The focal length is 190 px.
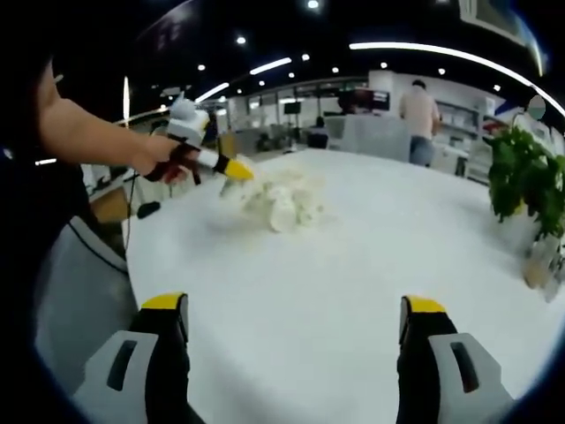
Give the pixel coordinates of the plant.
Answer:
[524, 176]

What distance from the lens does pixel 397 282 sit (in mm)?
237

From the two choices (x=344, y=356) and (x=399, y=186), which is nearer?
(x=344, y=356)

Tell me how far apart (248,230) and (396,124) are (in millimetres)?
1022

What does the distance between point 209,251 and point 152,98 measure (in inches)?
248.18

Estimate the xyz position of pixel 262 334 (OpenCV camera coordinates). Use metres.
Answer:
(-0.034, 0.142, 0.188)

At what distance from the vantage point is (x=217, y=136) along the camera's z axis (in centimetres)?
514.6

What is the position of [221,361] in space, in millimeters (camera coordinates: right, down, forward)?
(-78, 166, 151)

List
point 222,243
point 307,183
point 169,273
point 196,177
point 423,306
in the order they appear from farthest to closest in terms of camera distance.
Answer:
point 196,177 → point 307,183 → point 222,243 → point 169,273 → point 423,306

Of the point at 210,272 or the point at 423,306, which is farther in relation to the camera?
the point at 210,272

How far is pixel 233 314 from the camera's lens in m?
0.213

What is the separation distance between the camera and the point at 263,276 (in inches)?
10.76

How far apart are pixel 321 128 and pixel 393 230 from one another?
454.1 cm

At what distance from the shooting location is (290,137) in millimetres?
5499

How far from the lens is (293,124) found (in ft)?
17.762

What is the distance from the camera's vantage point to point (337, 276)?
264mm

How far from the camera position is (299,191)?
0.360 m

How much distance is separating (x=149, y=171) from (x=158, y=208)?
0.367 meters
